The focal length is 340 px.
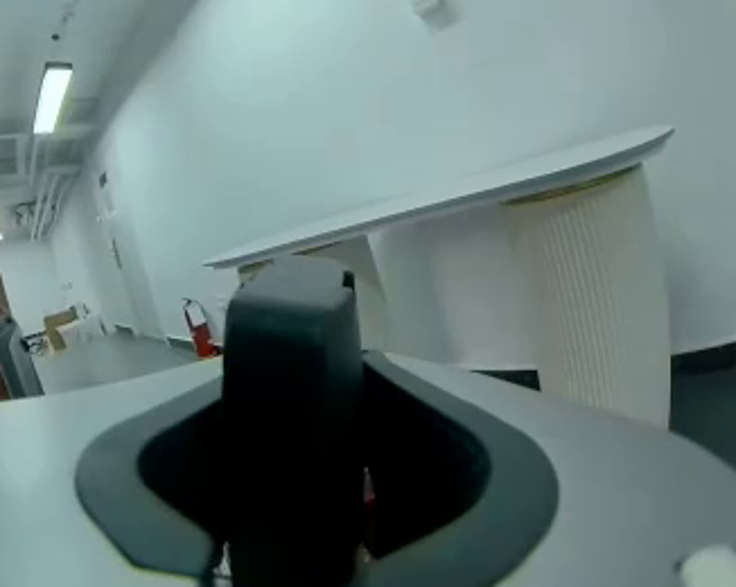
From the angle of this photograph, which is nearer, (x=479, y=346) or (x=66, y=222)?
(x=479, y=346)

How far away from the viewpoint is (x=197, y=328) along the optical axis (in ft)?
7.661

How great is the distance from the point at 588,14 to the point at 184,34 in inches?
85.39

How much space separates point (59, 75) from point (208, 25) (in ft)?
4.689

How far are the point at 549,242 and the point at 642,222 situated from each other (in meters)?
0.165

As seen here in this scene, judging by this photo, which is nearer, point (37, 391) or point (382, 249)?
point (382, 249)

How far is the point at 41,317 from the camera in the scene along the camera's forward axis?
4.607 m

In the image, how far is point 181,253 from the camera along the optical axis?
2412 mm

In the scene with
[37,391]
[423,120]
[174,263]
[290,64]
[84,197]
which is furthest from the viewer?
[84,197]

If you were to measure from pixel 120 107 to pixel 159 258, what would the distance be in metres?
1.484

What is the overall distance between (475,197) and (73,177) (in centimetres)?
585.1

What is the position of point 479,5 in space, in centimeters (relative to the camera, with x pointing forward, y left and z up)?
(77.3, -37.1, 83.0)

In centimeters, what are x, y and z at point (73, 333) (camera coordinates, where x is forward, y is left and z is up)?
(438.9, 450.8, -91.7)

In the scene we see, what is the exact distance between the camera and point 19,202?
3930 millimetres

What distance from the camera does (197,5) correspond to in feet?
4.493

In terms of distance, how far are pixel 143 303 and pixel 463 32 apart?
392.5 cm

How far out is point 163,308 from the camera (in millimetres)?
3035

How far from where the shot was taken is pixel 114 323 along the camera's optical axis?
4.620 meters

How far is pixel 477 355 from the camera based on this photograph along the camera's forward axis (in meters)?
1.276

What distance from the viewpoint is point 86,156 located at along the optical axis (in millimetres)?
3319

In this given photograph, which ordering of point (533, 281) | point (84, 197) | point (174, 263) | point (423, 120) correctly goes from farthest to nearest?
point (84, 197) → point (174, 263) → point (423, 120) → point (533, 281)

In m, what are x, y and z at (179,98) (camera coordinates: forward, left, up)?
(1.766, 1.238, 1.221)
